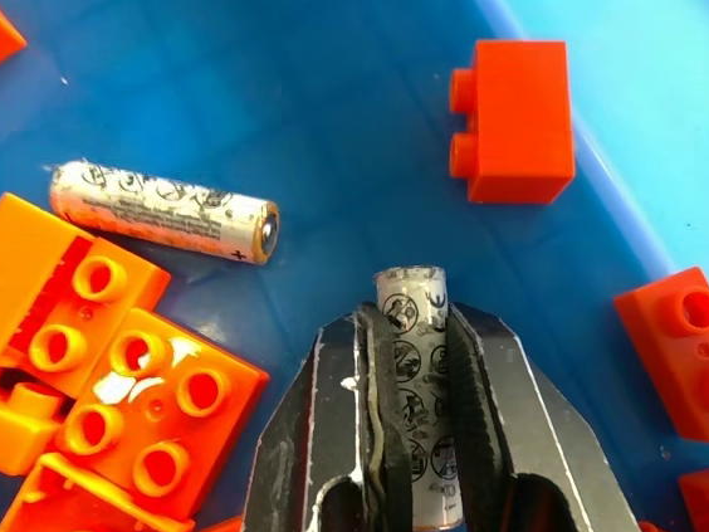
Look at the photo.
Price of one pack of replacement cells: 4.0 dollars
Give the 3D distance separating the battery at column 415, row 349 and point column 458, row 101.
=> 2.1 inches
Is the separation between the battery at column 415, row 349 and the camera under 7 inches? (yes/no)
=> yes
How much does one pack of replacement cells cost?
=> One pack of replacement cells costs 4.0 dollars.
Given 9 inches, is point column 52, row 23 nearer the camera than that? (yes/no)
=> yes
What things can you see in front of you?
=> Batteries, toy bricks, gripper jaws, plastic surface
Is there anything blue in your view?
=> Yes, there is.
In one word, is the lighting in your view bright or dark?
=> Bright
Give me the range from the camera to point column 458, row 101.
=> 4.2 inches
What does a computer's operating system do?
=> It manages the computer's hardware and lets other programs run on it.
